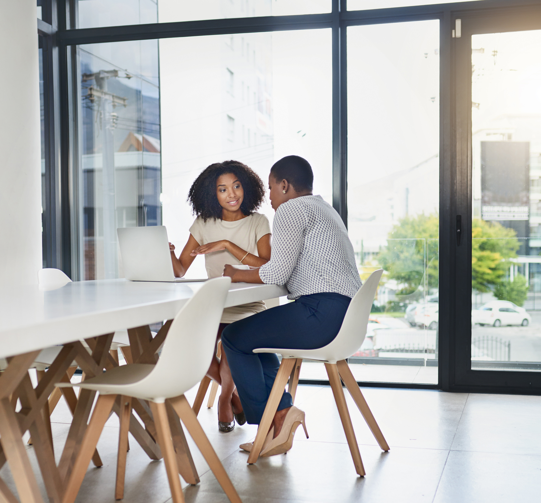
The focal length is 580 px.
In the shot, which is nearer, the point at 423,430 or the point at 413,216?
the point at 423,430

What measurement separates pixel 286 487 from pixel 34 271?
8.18 feet

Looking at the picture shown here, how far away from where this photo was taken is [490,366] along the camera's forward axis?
144 inches

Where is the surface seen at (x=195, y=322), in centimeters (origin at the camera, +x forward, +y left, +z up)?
(153, 20, -19)

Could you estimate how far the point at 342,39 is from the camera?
379cm

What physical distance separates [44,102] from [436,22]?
2.74m

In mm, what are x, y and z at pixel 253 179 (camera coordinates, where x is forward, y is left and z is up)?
(3311, 99, 410)

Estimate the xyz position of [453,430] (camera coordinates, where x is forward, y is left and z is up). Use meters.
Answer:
(2.81, -0.89, -0.87)

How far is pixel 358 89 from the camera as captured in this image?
3805 millimetres

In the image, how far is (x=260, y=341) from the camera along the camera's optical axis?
7.64 feet

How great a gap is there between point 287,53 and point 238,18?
41 cm

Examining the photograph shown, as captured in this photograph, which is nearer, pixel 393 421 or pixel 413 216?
pixel 393 421

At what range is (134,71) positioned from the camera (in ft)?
13.5

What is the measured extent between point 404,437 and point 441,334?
1122 millimetres

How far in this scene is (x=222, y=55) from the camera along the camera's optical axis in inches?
157

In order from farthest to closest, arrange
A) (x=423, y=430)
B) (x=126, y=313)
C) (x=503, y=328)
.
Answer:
(x=503, y=328), (x=423, y=430), (x=126, y=313)

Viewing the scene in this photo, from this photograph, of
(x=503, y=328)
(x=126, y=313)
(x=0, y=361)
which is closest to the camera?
(x=126, y=313)

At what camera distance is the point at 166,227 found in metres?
2.92

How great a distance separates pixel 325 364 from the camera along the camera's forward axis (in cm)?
238

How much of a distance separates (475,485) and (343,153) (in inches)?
89.8

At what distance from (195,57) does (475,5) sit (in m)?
1.84

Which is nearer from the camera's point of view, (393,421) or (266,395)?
(266,395)

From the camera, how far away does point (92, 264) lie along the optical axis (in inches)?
166
